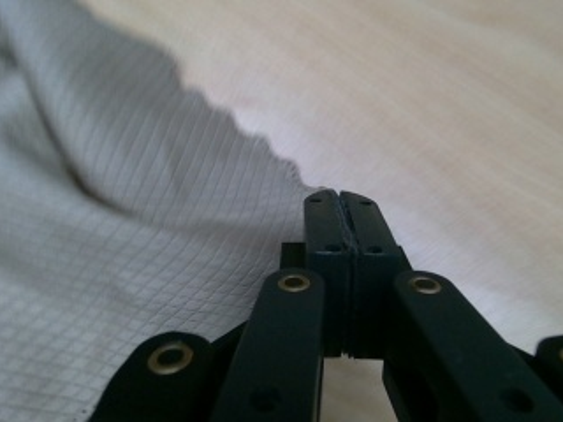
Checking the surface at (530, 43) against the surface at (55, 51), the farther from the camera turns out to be the surface at (530, 43).
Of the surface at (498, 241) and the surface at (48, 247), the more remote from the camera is the surface at (498, 241).
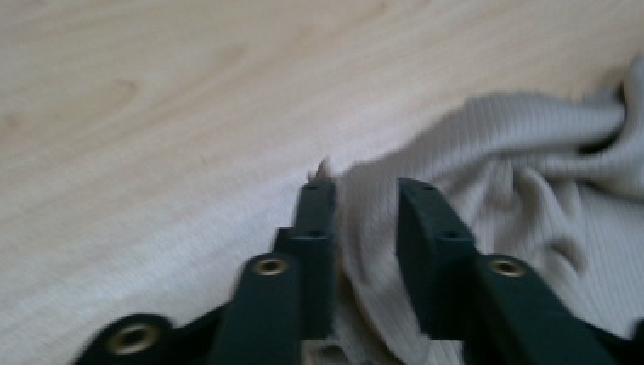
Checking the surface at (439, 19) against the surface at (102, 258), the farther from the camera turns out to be the surface at (439, 19).
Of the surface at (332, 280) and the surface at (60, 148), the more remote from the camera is the surface at (60, 148).
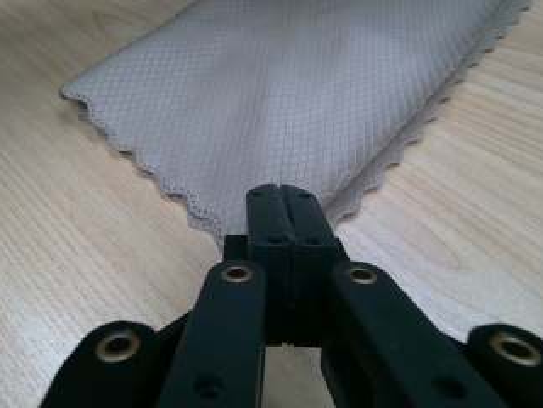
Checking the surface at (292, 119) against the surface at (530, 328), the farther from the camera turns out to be the surface at (292, 119).
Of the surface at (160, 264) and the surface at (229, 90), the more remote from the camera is the surface at (229, 90).
